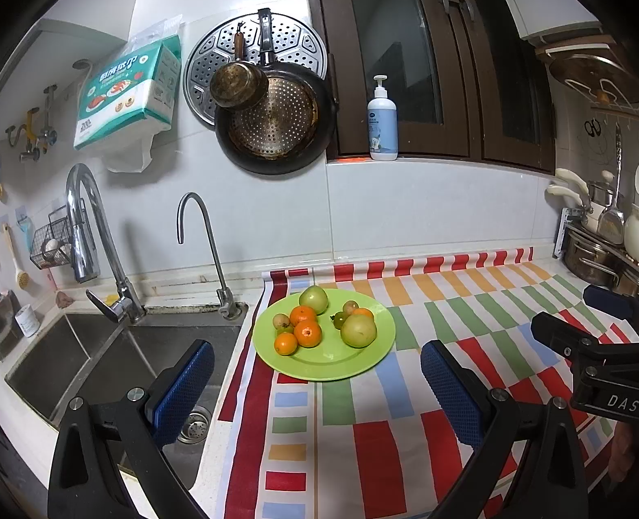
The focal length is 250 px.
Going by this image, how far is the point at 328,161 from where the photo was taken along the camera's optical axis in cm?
50.6

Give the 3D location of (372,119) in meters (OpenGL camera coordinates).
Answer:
(0.108, 0.286, -0.447)

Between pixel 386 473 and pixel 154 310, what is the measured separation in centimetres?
59.1

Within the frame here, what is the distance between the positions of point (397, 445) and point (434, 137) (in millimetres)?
611

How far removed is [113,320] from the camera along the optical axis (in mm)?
409

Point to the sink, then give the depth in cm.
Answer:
[117, 360], 36.2 cm

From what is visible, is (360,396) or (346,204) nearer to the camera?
(360,396)

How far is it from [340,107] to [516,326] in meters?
0.567

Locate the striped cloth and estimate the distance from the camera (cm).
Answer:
(386, 450), 20.0 cm

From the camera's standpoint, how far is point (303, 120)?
392 millimetres

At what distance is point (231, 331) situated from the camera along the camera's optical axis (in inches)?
17.53

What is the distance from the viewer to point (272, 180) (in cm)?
47.9

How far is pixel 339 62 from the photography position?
0.431 meters

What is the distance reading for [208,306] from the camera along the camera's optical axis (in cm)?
50.9

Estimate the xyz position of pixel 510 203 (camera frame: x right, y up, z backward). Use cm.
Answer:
(49.8, 15.3, -49.9)

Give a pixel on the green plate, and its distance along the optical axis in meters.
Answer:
(361, 366), 0.297 meters

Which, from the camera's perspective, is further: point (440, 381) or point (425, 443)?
point (425, 443)

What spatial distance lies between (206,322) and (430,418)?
44.6 cm

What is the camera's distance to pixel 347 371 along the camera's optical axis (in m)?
0.292

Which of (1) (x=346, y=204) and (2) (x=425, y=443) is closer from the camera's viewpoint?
(2) (x=425, y=443)
